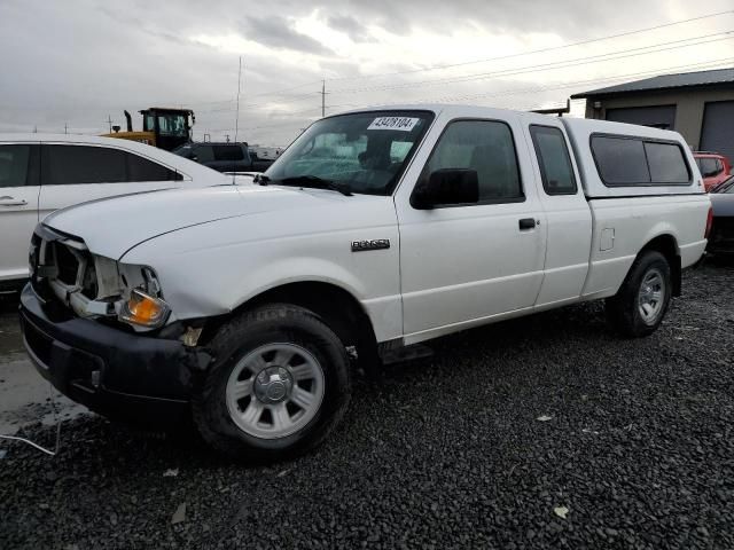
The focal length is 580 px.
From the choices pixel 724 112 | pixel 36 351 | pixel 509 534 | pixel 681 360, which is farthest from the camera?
pixel 724 112

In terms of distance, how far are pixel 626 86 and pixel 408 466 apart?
102 ft

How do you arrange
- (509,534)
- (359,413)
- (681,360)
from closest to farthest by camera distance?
(509,534) → (359,413) → (681,360)

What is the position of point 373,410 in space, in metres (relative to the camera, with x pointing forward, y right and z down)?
(3.58, 0.04, 0.84)

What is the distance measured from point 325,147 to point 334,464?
2.08m

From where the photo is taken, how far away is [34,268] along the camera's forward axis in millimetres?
3221

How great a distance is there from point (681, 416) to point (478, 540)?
1.93 metres

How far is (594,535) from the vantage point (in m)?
2.43

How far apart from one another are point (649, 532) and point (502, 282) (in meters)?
1.73

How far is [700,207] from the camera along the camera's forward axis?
5438 millimetres

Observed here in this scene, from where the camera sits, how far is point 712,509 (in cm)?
262

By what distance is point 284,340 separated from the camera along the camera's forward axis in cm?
281

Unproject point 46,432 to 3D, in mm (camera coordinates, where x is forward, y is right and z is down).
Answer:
(3244, -1797, 884)

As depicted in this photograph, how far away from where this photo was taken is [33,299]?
10.3 feet

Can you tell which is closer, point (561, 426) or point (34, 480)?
point (34, 480)

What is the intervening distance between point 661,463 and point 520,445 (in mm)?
710

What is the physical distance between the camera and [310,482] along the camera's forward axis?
2.78 m

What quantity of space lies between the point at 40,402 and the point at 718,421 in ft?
13.8

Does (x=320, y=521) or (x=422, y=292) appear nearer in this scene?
(x=320, y=521)

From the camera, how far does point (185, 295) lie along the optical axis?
2531 mm

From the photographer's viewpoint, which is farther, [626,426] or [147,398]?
[626,426]

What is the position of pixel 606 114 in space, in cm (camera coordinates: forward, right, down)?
(2881, 1191, -802)

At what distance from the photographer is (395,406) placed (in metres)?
3.65
